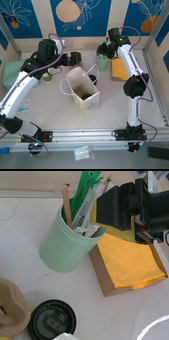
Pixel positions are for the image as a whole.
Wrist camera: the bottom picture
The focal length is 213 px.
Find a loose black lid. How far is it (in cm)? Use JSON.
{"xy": [51, 322], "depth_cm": 42.5}
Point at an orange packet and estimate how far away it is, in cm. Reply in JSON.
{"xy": [129, 261], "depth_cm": 61.3}
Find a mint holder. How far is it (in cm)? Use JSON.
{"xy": [64, 245], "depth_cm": 43.5}
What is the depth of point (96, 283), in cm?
56.6
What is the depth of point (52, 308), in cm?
43.3
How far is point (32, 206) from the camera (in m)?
0.566
